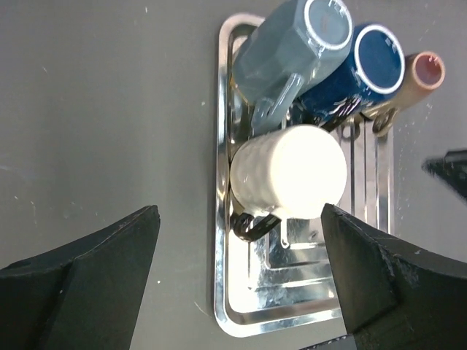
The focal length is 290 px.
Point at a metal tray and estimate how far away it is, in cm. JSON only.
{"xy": [222, 219], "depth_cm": 29.9}
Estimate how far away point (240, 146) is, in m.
0.32
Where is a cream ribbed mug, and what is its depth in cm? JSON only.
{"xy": [288, 171], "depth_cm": 23.6}
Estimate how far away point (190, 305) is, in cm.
28.6
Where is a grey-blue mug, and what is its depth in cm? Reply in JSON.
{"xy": [284, 51], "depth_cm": 23.6}
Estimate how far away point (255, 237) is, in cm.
26.7
